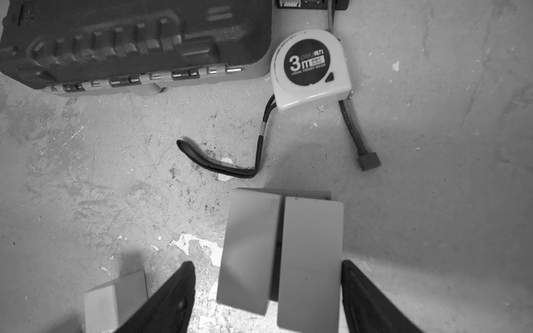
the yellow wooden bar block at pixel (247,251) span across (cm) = 2.9
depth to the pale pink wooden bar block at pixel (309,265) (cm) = 9.3
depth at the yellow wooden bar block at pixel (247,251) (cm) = 10.1
